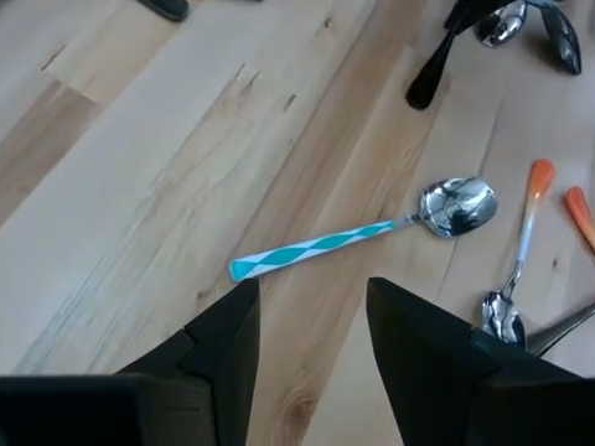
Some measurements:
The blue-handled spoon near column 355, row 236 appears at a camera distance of 24 centimeters.
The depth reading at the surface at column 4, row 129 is 19 centimeters.
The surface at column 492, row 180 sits 29 centimeters from the camera.
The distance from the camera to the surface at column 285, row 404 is 20 centimeters.
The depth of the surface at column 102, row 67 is 22 centimeters.
